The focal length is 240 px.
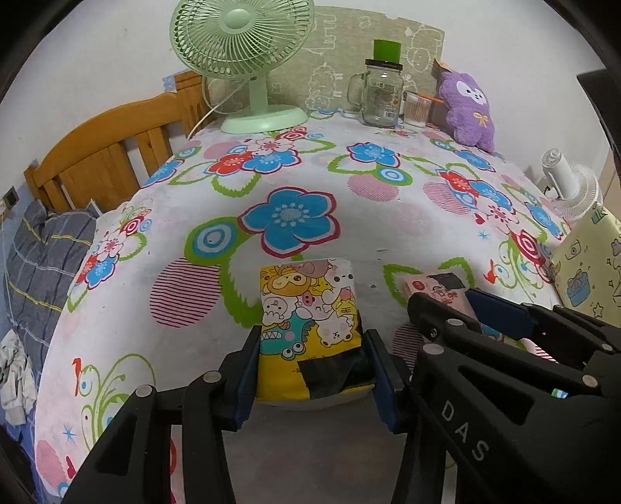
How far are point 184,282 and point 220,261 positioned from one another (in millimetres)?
31

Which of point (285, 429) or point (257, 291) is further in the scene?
point (257, 291)

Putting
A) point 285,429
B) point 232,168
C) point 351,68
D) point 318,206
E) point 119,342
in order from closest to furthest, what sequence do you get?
point 285,429
point 119,342
point 318,206
point 232,168
point 351,68

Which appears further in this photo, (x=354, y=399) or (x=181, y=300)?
(x=181, y=300)

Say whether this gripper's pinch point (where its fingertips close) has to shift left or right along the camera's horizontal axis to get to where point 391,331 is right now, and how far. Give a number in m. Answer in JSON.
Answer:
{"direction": "right", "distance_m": 0.045}

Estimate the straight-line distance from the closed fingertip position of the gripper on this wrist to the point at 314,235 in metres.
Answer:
0.079

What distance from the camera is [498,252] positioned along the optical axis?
17.4 centimetres

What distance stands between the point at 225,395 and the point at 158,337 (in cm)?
8.8

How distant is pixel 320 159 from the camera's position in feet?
0.889

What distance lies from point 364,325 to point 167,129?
66.0cm

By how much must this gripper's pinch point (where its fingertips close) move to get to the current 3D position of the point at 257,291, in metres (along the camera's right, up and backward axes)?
(-0.035, 0.022, -0.017)

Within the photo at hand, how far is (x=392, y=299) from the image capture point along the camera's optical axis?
0.144 m

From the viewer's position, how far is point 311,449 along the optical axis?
0.089 meters

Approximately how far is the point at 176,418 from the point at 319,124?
0.461 metres

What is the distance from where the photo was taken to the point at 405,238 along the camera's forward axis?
18.1 centimetres

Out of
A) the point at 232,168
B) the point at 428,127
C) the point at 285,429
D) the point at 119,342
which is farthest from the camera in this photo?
the point at 428,127

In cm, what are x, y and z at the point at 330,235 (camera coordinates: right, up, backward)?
(1.3, 2.8, -18.1)

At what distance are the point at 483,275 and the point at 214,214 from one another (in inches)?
9.27

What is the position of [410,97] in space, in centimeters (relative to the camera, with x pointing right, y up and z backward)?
(21.3, 38.2, -39.1)

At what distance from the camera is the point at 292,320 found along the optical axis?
106 millimetres

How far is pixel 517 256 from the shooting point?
17.2 cm

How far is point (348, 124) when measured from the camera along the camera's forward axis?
388mm

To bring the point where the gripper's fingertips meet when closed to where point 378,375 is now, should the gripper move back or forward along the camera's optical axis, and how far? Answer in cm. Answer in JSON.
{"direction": "back", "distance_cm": 4.6}

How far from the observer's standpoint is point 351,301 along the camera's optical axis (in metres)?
0.114

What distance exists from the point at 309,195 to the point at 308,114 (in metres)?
0.344

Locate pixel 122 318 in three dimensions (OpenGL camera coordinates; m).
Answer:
(-0.136, -0.034, -0.129)

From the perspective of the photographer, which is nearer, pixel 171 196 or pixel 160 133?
pixel 171 196
